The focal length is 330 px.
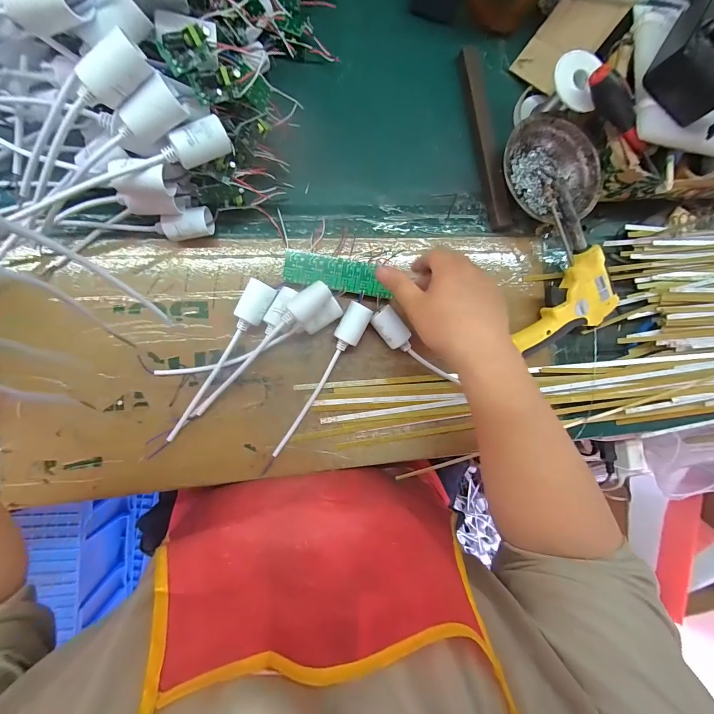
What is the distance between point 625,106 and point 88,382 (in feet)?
2.066

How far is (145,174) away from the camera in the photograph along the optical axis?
271 mm

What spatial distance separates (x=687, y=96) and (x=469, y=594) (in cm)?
50.7

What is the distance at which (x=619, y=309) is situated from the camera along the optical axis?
42.7 centimetres

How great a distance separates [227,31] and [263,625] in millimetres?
484

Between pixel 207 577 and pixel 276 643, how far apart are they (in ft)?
0.243

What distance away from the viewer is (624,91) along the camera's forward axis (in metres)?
0.345

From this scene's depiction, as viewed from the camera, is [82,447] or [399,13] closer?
[82,447]

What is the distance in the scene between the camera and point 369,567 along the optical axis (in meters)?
0.258

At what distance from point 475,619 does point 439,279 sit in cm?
25.5

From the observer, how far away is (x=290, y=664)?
0.185 metres

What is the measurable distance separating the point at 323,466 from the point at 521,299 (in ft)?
1.019

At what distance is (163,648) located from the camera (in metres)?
0.193

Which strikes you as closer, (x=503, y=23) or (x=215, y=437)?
(x=215, y=437)

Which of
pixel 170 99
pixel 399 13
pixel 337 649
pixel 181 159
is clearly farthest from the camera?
pixel 399 13

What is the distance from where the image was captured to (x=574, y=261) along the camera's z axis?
1.266 feet

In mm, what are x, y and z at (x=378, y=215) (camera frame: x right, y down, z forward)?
(25, -167, 391)

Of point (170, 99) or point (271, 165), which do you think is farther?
point (271, 165)

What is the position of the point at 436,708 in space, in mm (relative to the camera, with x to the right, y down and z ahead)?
(42, 185, 174)

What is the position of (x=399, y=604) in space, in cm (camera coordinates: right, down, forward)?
(3.0, 17.6, 23.4)

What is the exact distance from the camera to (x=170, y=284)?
1.144 ft

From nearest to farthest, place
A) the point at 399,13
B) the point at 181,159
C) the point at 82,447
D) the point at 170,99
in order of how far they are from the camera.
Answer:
the point at 170,99 → the point at 181,159 → the point at 82,447 → the point at 399,13

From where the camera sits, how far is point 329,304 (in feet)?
1.113
